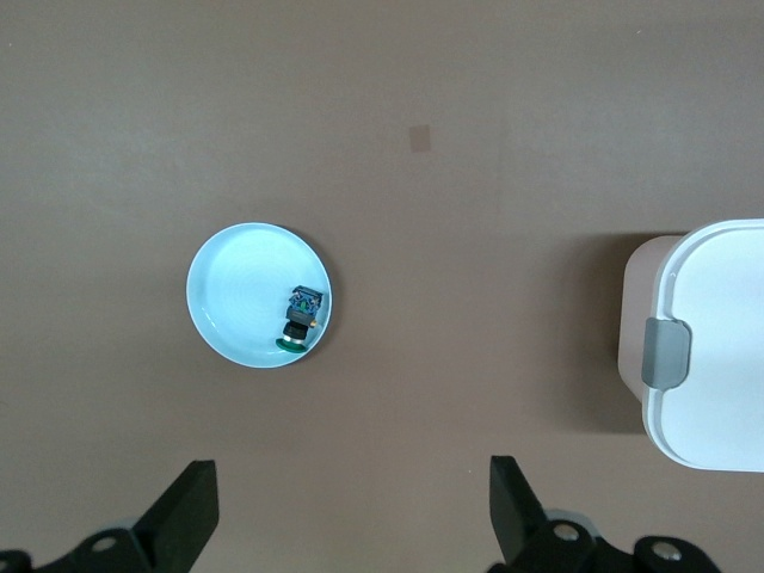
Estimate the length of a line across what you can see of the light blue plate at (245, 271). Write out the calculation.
Actual size: about 18.3 cm
Opposite edges: (259, 223), (259, 367)
Apparent size = 367 - 223 = 144 px
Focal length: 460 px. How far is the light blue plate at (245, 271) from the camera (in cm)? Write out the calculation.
Distance = focal length * actual size / apparent size = 460 * 18.3 / 144 = 58.5 cm
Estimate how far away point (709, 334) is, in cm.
41.1
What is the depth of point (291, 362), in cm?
58.2
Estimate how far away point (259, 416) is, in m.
0.626
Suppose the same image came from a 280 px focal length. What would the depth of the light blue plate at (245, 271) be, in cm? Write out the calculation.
Distance = focal length * actual size / apparent size = 280 * 18.3 / 144 = 35.6 cm
